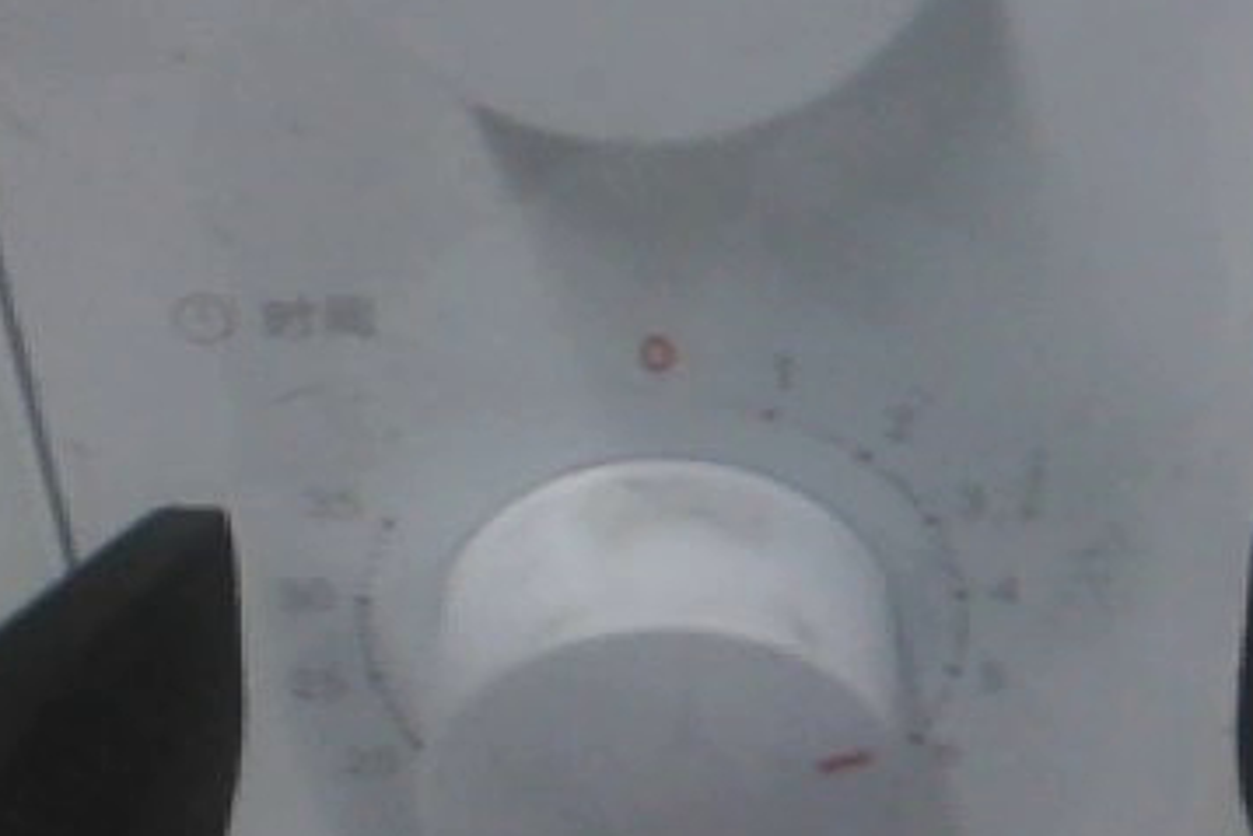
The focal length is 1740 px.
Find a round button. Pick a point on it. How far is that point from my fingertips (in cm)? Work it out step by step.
Where the fingertips would meet: pixel (749, 628), depth: about 12.0 cm
Round button: pixel (656, 774), depth: about 12.7 cm
Ahead = object depth - fingertip depth = 12.7 - 12.0 = 0.7 cm
Right of the fingertips: about -0.7 cm
Down from the fingertips: about 1.2 cm
Total distance = sqrt(ahead^2 + right^2 + down^2) = sqrt(0.7^2 + (-0.7)^2 + 1.2^2) = 1.6 cm
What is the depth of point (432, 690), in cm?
13.0
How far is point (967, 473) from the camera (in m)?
0.135
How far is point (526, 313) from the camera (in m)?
0.126
